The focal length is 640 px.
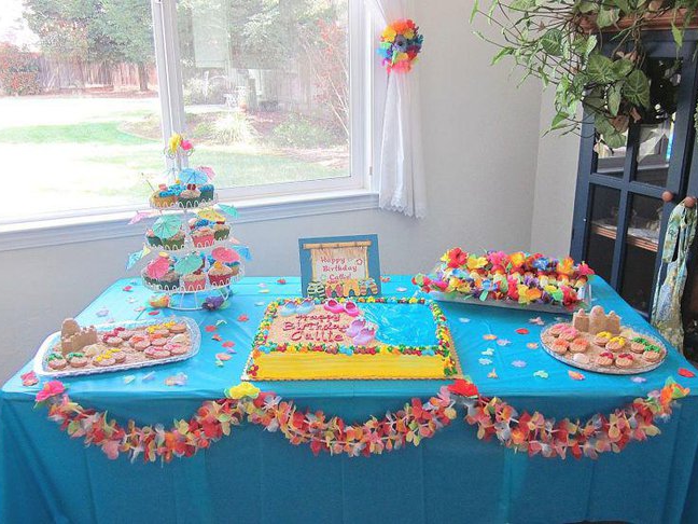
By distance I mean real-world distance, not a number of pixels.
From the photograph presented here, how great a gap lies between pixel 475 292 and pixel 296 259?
102 centimetres

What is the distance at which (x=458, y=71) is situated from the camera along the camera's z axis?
2.77 m

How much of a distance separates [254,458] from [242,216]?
3.97 feet

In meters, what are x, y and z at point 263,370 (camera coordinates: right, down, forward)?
(-0.21, 0.26, 1.54)

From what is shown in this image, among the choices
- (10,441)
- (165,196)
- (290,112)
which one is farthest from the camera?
(290,112)

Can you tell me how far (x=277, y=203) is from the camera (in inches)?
102

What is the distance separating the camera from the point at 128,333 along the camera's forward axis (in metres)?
1.72

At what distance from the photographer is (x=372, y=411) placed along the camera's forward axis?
1.51 m

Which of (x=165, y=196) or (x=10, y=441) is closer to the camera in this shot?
(x=10, y=441)

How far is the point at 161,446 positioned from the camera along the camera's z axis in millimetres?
1500

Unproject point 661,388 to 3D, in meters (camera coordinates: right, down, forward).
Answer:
(0.73, 0.29, 1.46)

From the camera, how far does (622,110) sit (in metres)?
1.90

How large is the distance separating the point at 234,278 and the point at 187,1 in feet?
3.68

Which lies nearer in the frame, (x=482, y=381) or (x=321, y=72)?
(x=482, y=381)

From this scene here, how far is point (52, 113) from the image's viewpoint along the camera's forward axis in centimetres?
229

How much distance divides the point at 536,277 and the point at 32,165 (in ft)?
5.89

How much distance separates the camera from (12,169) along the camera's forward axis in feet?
7.52

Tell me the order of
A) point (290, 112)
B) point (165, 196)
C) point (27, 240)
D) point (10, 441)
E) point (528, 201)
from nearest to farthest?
point (10, 441) < point (165, 196) < point (27, 240) < point (290, 112) < point (528, 201)

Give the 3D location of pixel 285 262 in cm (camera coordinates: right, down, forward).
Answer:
(-27, 0, 269)

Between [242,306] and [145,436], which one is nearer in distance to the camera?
[145,436]

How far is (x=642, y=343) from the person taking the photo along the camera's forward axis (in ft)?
5.27

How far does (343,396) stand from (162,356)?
48 centimetres

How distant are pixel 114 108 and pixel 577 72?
1.61 metres
